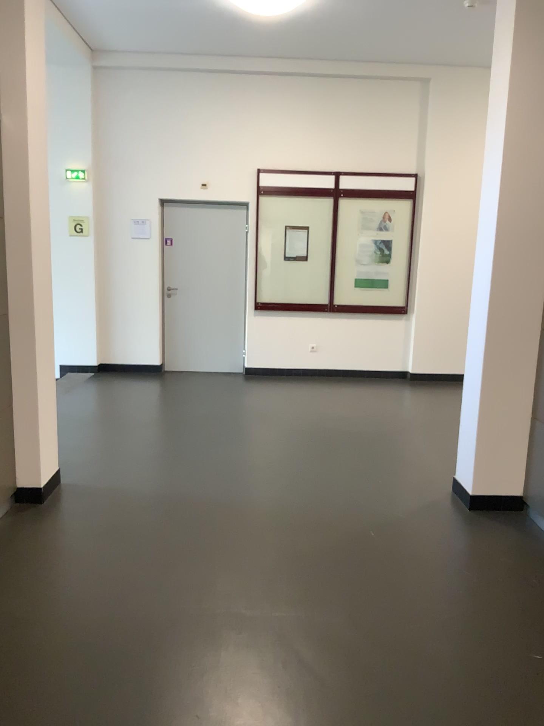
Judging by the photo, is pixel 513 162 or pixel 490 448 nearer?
pixel 513 162

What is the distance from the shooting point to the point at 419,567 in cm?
290

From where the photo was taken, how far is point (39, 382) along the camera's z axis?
11.5 ft

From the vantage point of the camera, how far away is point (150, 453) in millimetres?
4324

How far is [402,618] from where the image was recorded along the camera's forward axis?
2486mm

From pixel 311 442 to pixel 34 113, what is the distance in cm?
289

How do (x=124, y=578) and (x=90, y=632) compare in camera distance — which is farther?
(x=124, y=578)

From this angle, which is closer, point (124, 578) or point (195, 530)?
point (124, 578)

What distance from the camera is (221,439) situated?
4680 mm

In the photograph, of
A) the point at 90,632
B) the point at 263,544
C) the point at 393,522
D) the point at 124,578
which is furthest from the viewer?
the point at 393,522

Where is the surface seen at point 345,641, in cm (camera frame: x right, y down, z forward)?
(28, 107, 233)

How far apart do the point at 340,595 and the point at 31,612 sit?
127 cm

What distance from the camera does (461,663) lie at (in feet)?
7.30

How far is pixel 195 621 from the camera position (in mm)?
2412

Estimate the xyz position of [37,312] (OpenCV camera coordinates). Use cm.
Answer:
(-133, -27, 341)

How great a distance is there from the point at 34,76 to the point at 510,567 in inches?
138

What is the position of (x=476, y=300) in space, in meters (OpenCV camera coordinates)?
(1.15, -0.34, 3.46)

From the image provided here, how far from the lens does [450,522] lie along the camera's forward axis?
11.2 ft

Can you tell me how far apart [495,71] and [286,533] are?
2.72m

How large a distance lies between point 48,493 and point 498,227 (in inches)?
117

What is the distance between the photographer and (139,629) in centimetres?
235

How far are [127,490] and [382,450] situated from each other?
1922 mm

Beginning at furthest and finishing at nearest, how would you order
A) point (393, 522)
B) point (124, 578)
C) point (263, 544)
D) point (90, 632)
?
point (393, 522) → point (263, 544) → point (124, 578) → point (90, 632)
